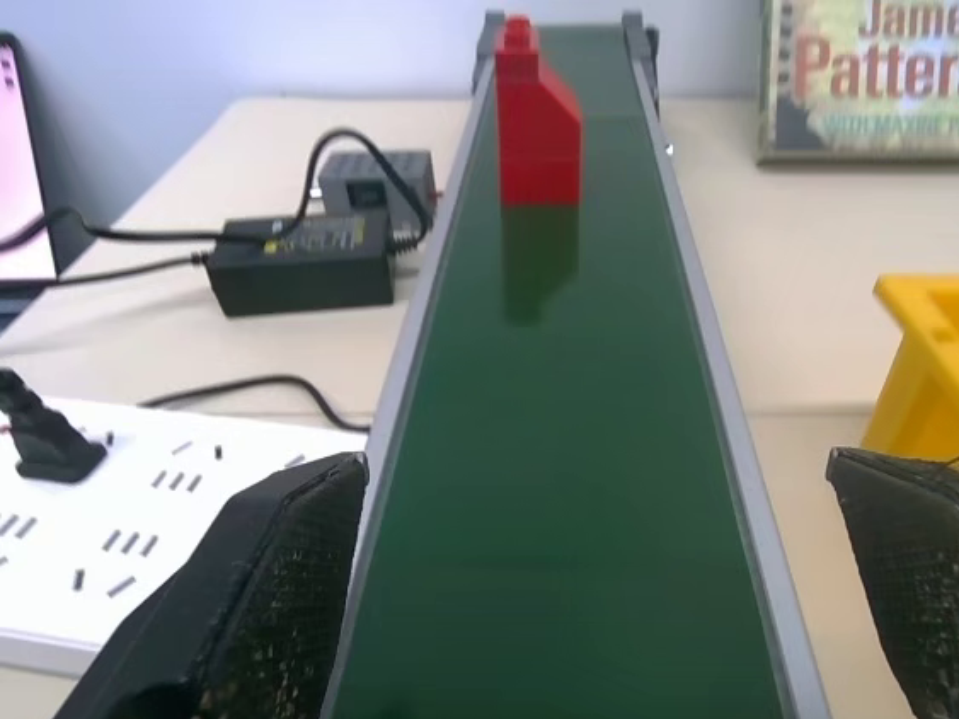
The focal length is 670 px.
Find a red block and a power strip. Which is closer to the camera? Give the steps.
Red block: pixel (539, 118), depth ~ 24.7 cm
Power strip: pixel (89, 549), depth ~ 20.6 cm
Depths: 20.6 < 24.7
Answer: power strip
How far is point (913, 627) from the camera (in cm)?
8.0
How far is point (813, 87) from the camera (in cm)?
44.2
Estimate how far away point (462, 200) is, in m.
0.278
